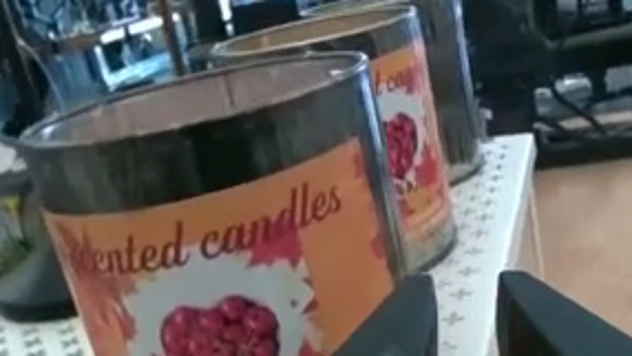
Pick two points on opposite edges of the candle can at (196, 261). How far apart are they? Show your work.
Physical size ~ 6.4 cm
Opposite edges: (77, 304), (392, 193)
Apparent size = sqrt((392 - 77)**2 + (304 - 193)**2) = 334 px
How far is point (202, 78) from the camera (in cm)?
18.6
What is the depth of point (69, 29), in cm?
462.3
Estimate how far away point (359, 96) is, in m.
0.142
